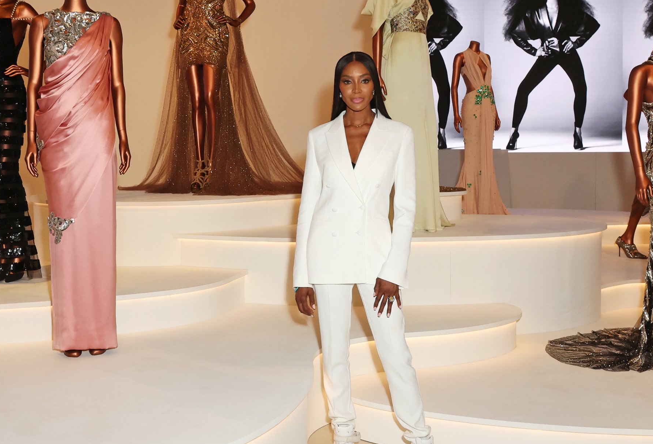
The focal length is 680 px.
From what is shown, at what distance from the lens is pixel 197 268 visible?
4.36 m

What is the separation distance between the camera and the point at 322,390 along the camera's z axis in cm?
319

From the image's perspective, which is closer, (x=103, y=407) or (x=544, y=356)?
(x=103, y=407)

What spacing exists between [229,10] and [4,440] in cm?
426

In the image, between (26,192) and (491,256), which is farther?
(26,192)

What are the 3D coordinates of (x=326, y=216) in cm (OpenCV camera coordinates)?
(0, -2, 249)

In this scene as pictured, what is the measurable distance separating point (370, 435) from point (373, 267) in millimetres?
944

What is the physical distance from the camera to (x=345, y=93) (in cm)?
252

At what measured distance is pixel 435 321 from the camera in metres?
3.68

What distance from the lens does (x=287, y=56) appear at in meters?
6.99

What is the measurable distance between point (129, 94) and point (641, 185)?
16.3 feet

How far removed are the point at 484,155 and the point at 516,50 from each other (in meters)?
2.44

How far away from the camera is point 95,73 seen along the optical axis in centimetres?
299

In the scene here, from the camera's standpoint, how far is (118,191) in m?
5.73

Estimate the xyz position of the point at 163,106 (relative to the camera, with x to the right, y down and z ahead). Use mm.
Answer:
(-1379, -973, 5680)

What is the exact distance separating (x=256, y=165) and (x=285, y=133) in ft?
5.17

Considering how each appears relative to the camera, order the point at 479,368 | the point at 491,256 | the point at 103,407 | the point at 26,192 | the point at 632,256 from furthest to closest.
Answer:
1. the point at 26,192
2. the point at 632,256
3. the point at 491,256
4. the point at 479,368
5. the point at 103,407

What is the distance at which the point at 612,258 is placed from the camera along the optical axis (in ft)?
19.3

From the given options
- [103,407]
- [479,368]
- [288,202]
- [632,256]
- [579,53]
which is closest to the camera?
[103,407]

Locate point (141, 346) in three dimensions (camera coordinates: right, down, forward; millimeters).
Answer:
(-895, 601, 3273)

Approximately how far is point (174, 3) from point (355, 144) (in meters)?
4.88

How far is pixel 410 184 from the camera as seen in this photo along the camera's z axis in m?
2.52

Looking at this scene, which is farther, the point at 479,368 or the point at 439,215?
the point at 439,215
